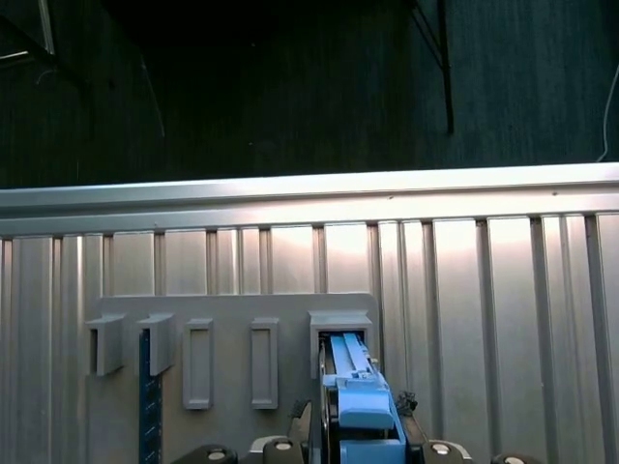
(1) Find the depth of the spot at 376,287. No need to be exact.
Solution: 28 cm
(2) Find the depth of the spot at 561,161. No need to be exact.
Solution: 110 cm
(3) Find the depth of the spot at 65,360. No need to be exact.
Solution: 27 cm
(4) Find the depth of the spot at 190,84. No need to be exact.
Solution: 110 cm
